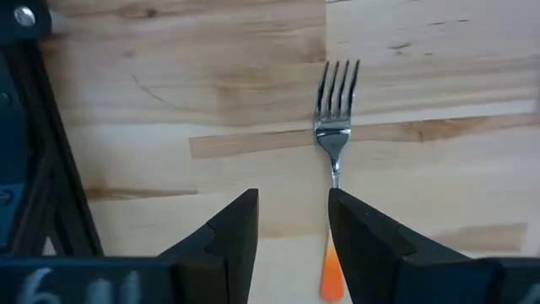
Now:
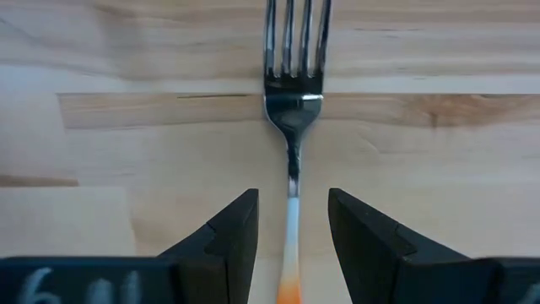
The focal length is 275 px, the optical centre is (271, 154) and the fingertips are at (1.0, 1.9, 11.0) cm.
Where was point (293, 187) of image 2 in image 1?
[335, 184]
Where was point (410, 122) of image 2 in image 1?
[406, 139]
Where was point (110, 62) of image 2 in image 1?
[221, 118]
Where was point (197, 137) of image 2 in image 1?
[273, 158]
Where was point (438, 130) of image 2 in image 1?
[424, 142]
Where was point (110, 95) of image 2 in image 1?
[220, 136]
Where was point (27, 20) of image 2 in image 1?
[175, 98]
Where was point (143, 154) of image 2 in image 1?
[238, 171]
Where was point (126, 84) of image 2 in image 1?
[230, 130]
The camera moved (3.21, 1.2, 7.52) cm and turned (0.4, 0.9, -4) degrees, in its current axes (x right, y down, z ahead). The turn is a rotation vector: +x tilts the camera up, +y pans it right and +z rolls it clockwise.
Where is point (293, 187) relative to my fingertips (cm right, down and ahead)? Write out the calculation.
Same point in image 1: (335, 184)
Lens distortion: small
With the camera's turn undone = (335, 184) rotated by (-0.4, -0.9, 4) degrees = (328, 190)
Shift in x = 328 - 293 = 35 px
Pixels from centre = 328 - 271 = 57 px
Depth = (focal length × move right - pixels from centre × move ahead) / shift = (275 × 3.21 - 57 × 7.52) / 35 = (882.75 - 428.64) / 35 = 454.11 / 35 = 13.0 cm
Right of the camera = (x - centre x) × depth / focal length = (293 - 271) × 13.0 / 275 = 1.0 cm
Down from the camera = (y - centre y) × depth / focal length = (187 - 154) × 13.0 / 275 = 1.6 cm
From the fingertips = (right, down, depth) - fingertips = (1.0, 1.6, 13.0) - (1.0, 1.9, 11.0) = (0.0, -0.3, 2.0) cm
Between the fingers? no
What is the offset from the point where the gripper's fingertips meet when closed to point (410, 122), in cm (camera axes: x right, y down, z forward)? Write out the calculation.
Same point in image 1: (406, 139)
Lens distortion: small
With the camera's turn undone = (406, 139) rotated by (-0.4, -0.9, 4) degrees = (401, 150)
Shift in y = 150 - 122 = 28 px
Pixels from centre = 150 - 154 = -4 px
Depth = (focal length × move down - pixels from centre × move ahead) / shift = (275 × 1.2 - (-4) × 7.52) / 28 = (330 - (-30.08)) / 28 = 360.08 / 28 = 12.9 cm
Right of the camera = (x - centre x) × depth / focal length = (410 - 271) × 12.9 / 275 = 6.5 cm
Down from the camera = (y - centre y) × depth / focal length = (122 - 154) × 12.9 / 275 = -1.5 cm
From the fingertips = (right, down, depth) - fingertips = (6.5, -1.5, 12.9) - (1.0, 1.9, 11.0) = (5.5, -3.4, 1.9) cm
Between the fingers? no
